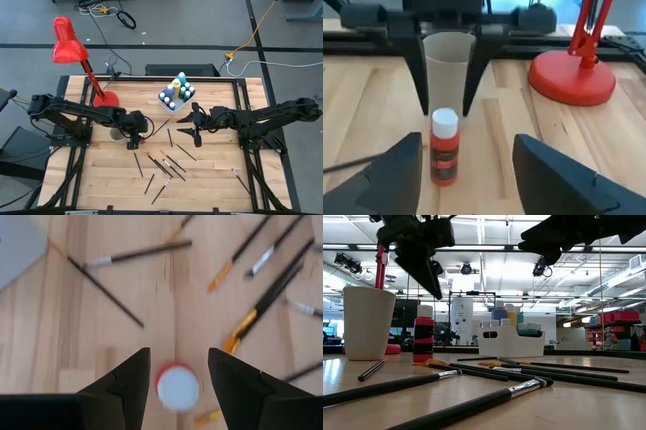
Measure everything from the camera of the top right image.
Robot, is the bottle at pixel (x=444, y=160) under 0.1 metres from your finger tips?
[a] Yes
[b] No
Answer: [b] No
